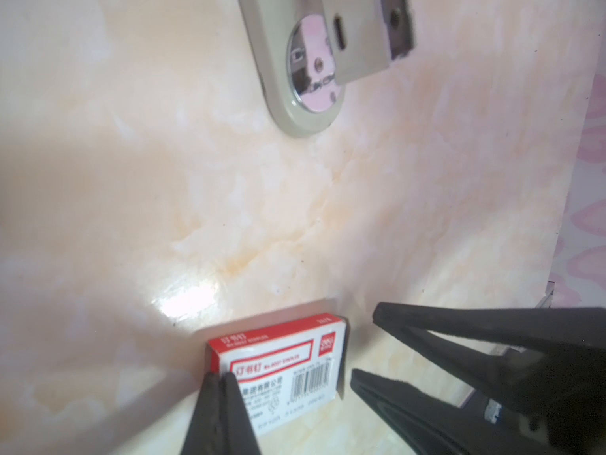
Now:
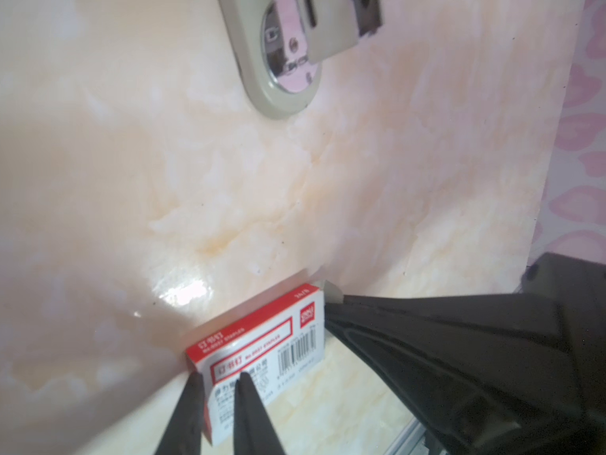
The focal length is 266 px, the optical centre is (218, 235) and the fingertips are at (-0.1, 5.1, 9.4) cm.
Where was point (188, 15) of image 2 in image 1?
[214, 36]
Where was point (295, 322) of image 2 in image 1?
[315, 347]
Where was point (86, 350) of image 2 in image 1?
[106, 370]
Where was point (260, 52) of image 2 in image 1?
[285, 72]
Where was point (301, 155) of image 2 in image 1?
[322, 173]
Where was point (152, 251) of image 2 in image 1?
[173, 271]
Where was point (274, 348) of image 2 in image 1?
[291, 368]
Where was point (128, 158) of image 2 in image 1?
[153, 179]
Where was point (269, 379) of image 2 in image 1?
[279, 401]
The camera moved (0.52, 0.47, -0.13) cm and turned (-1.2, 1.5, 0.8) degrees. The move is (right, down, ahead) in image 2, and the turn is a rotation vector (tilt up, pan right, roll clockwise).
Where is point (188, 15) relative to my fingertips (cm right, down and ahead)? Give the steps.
Same point in image 1: (214, 36)
Lens distortion: small
Corrected for the turn = (214, 36) rotated by (1.2, -1.5, -0.8) degrees = (204, 27)
Parallax in x = 204 − 188 = 16 px
Pixels from centre = 204 − 218 = -14 px
Depth = (focal length × move right − pixels from centre × move ahead) / parallax = (266 × 0.52 − (-14) × (-0.13)) / 16 = (138.32 − 1.82) / 16 = 136.5 / 16 = 8.5 cm
Right of the camera ≈ -0.9 cm
Down from the camera ≈ -6.6 cm
From the fingertips = (right, down, depth) − fingertips = (-0.9, -6.6, 8.5) − (-0.1, 5.1, 9.4) = (-0.8, -11.7, -0.9) cm
Would the fingertips close on that exact spot? no
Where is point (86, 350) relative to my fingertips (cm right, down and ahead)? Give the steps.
Same point in image 1: (106, 370)
Lens distortion: small
Corrected for the turn = (106, 370) rotated by (1.2, -1.5, -0.8) degrees = (101, 366)
Parallax in y = 366 − 350 = 16 px
Pixels from centre = 366 − 235 = 131 px
Depth = (focal length × move down − pixels from centre × move ahead) / parallax = (266 × 0.47 − 131 × (-0.13)) / 16 = (125.02 − (-17.03)) / 16 = 142.05 / 16 = 8.9 cm
Right of the camera ≈ -4.4 cm
Down from the camera ≈ 3.6 cm
From the fingertips = (right, down, depth) − fingertips = (-4.4, 3.6, 8.9) − (-0.1, 5.1, 9.4) = (-4.3, -1.5, -0.5) cm
Would the fingertips close on that exact spot? maybe
